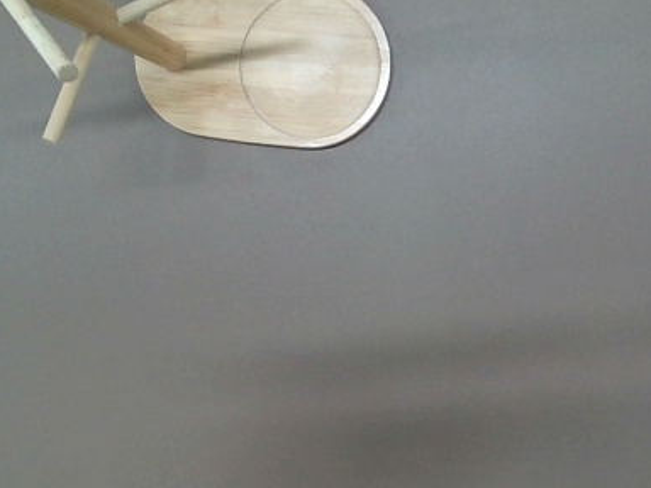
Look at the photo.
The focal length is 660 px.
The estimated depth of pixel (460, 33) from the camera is 21.4 inches.
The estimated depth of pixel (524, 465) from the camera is 22.2 inches.
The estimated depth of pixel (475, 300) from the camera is 22.0 inches.
